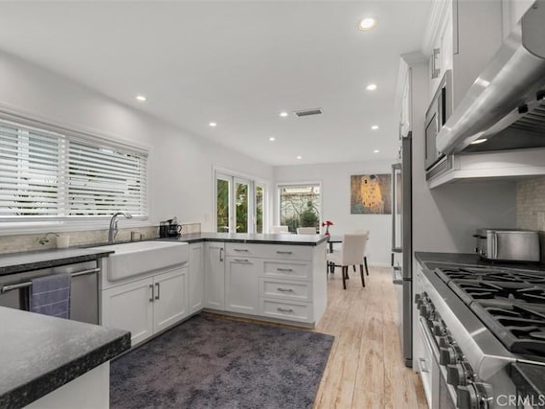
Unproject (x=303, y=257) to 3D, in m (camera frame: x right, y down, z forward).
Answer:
(0.32, 0.55, 2.94)

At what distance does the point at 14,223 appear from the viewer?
227 centimetres

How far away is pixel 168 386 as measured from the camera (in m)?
1.98

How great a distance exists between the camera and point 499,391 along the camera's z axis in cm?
64

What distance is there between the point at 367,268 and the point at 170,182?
398 cm

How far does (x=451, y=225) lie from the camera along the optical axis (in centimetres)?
216

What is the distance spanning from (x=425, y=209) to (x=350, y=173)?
15.2ft

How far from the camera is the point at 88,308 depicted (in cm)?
212

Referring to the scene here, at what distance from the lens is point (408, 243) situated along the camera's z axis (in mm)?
2252

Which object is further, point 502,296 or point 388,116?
point 388,116

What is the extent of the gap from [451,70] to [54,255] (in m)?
2.79

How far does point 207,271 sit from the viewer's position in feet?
11.1

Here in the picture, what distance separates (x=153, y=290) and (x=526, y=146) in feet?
9.50

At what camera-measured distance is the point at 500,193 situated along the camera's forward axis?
2031mm

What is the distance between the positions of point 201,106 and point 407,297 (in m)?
2.87

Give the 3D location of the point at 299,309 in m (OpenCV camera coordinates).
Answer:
(0.28, 1.10, 2.96)

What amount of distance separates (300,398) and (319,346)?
2.48ft

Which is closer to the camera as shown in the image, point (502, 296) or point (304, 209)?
point (502, 296)

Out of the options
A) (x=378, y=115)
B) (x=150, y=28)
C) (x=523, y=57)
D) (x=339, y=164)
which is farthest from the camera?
(x=339, y=164)

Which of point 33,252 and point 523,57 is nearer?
point 523,57

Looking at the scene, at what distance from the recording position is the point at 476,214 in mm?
2094

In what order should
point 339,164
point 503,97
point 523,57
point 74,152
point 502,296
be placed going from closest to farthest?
point 523,57
point 503,97
point 502,296
point 74,152
point 339,164

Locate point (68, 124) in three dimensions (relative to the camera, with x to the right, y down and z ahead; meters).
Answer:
(-1.87, -0.74, 2.65)
